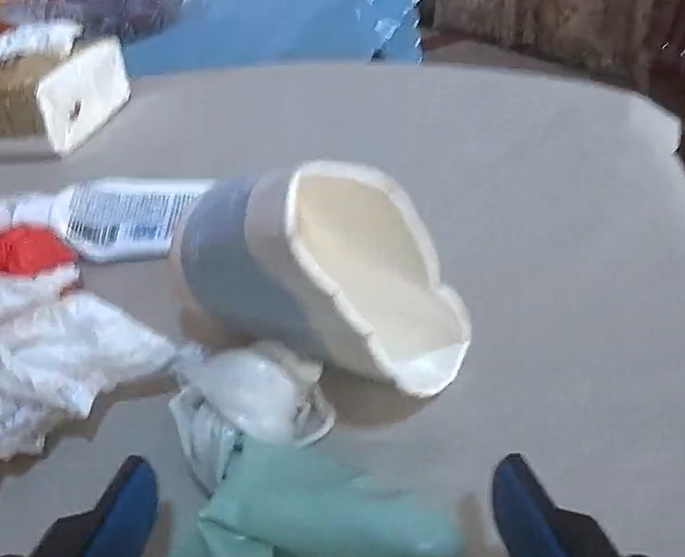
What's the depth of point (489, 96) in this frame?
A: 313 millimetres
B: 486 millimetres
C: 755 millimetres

A

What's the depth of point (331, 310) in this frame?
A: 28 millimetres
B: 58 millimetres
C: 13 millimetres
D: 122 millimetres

D

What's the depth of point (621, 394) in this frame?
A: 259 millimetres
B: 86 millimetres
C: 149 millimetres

C

